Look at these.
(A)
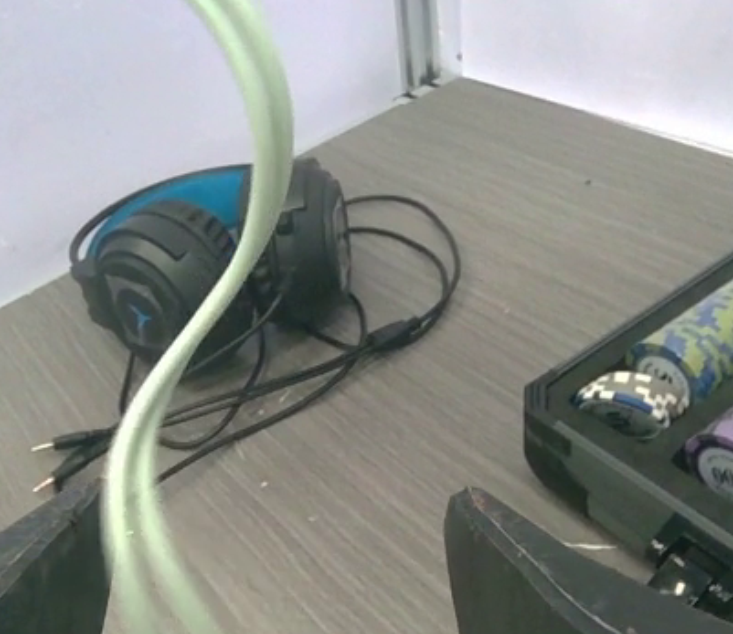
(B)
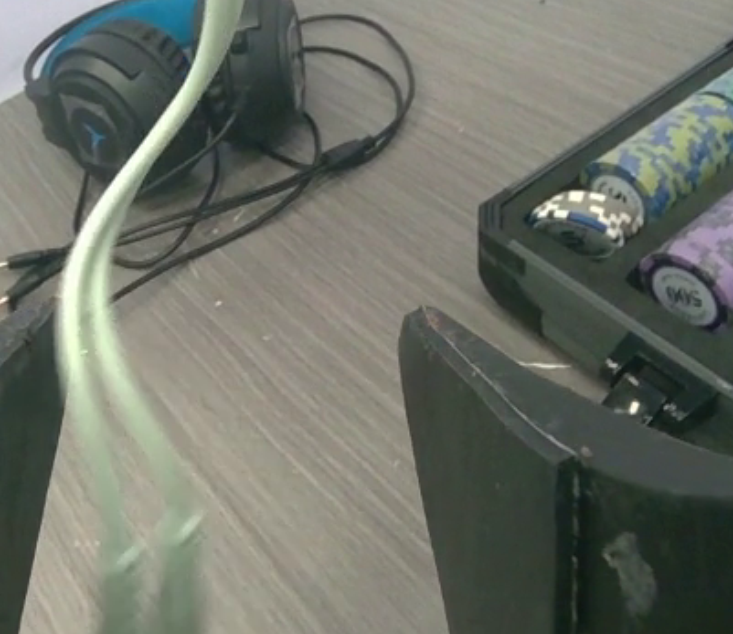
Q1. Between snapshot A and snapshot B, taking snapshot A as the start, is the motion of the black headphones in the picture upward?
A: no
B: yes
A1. B

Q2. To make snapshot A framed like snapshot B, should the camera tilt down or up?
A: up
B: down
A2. B

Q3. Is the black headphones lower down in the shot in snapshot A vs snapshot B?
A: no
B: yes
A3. B

